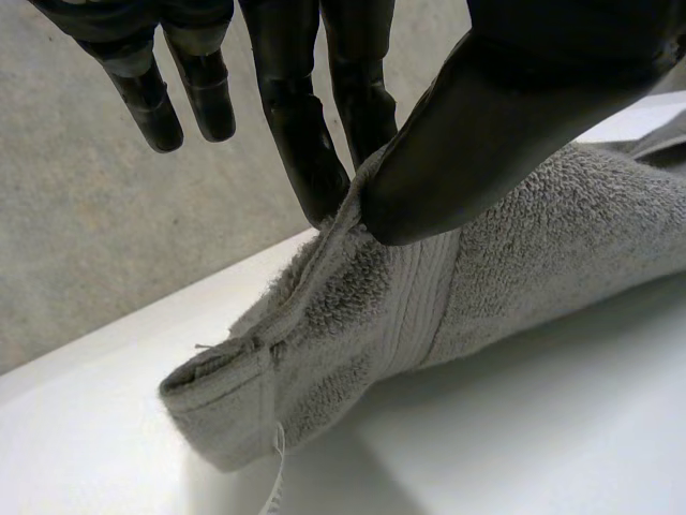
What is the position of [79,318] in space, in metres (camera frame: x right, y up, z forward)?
(-0.386, -0.083, 0.610)

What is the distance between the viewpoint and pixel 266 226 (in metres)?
0.706

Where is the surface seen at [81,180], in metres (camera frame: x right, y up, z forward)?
(-0.364, 0.112, 0.581)

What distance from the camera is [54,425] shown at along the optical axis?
16.73 inches

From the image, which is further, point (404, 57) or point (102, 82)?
point (404, 57)

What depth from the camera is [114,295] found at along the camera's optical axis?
0.625 meters

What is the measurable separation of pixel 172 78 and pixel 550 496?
65.4 centimetres

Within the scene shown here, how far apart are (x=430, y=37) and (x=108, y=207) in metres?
0.625

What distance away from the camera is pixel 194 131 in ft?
2.066

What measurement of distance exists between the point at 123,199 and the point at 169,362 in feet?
0.911

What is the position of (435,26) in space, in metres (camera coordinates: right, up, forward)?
(0.169, 0.434, 0.772)

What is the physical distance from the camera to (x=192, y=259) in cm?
66.4

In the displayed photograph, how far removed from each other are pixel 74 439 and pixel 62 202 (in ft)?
1.101

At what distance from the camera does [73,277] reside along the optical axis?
0.597 metres

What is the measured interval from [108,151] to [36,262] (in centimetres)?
18.1

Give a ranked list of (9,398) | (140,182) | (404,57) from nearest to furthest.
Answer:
1. (9,398)
2. (140,182)
3. (404,57)

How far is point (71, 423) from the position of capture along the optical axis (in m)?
0.421

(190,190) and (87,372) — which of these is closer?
(87,372)

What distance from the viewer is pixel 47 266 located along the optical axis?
1.908ft

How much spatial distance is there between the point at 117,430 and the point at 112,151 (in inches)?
15.36

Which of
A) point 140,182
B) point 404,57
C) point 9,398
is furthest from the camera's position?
point 404,57

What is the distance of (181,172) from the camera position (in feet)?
2.079
